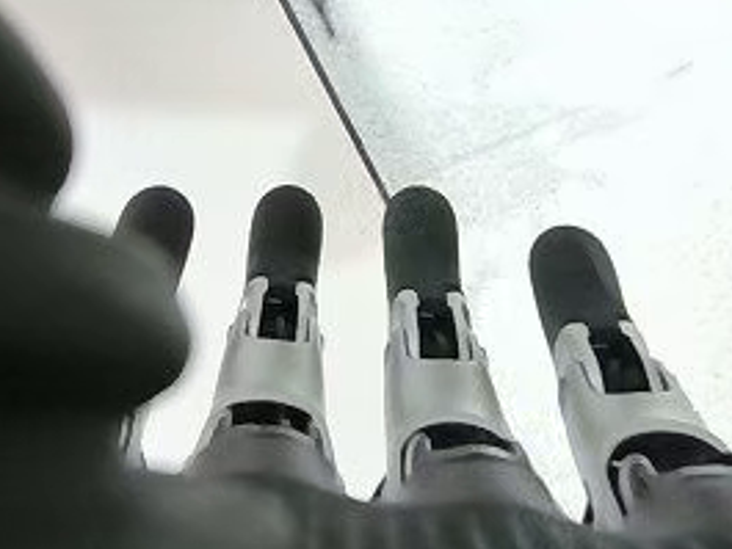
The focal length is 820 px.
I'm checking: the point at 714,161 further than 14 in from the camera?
Yes
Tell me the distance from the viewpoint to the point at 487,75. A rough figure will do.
22 in
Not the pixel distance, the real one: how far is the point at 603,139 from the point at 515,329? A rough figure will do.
6 in
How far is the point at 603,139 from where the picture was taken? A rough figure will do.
22 in
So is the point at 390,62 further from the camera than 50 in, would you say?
No
